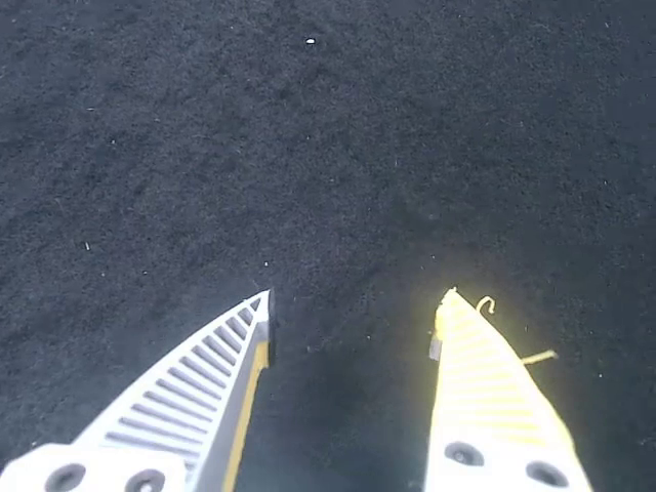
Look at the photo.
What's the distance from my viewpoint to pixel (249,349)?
0.11 metres
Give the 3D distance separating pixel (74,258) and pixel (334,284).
0.10 metres
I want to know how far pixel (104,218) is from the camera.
0.18 metres
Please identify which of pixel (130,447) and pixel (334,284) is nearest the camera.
pixel (130,447)
